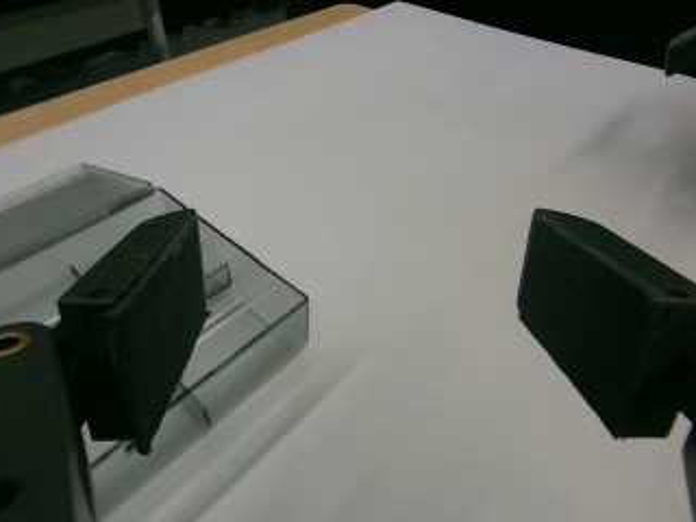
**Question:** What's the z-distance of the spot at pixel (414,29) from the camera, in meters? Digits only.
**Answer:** 0.617

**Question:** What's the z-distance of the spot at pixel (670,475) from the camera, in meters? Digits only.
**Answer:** 0.204

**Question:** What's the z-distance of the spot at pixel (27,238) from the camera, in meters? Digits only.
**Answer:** 0.296

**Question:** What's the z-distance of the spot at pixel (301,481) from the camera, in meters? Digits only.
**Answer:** 0.195

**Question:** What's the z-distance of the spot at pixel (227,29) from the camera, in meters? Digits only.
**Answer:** 2.334

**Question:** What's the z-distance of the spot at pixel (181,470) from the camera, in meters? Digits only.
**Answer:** 0.195

